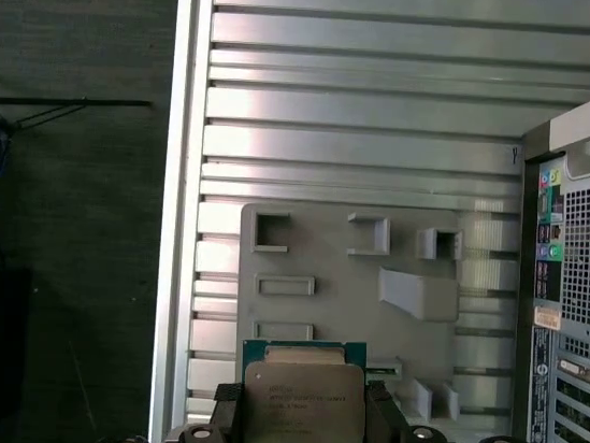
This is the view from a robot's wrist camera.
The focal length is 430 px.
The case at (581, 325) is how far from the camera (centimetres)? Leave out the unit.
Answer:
35.5
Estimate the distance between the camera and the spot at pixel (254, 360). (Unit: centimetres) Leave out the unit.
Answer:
16.2
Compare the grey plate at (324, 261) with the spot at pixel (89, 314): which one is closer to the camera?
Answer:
grey plate at (324, 261)
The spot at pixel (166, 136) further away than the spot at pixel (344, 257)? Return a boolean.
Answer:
True
